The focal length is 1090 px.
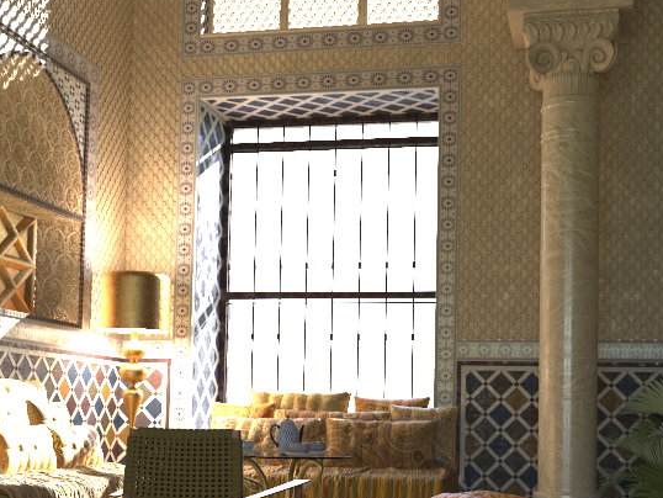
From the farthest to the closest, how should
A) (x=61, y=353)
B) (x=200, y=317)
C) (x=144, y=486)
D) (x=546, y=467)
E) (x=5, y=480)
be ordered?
(x=200, y=317), (x=61, y=353), (x=546, y=467), (x=5, y=480), (x=144, y=486)

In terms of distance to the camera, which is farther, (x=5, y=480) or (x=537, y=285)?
(x=537, y=285)

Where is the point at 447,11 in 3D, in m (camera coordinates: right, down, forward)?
(1.29, -2.61, 12.40)

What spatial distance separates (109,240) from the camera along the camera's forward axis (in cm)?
1244

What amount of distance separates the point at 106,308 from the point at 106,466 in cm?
200

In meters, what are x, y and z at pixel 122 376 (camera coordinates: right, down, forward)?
(-2.24, 1.37, 11.66)

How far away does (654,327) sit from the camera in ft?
37.1

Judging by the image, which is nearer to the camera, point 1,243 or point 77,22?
point 1,243

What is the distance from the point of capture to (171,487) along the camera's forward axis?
5.56 metres

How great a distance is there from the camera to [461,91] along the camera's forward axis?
1221cm

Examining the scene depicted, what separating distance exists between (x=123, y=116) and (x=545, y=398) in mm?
5900

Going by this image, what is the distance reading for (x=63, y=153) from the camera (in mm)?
11445

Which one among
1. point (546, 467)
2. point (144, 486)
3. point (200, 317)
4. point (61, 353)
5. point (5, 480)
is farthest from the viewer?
point (200, 317)

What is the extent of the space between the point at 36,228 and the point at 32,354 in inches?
55.6

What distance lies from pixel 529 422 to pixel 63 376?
193 inches

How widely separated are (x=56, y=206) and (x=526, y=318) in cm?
504

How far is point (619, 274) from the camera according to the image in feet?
37.7

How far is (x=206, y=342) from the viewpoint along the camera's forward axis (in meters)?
13.0

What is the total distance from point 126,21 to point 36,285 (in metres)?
3.56

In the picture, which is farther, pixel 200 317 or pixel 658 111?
pixel 200 317

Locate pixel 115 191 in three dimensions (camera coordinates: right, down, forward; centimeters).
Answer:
(-247, -64, 1266)

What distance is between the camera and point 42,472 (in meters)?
8.90

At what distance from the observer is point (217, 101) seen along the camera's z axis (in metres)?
13.1
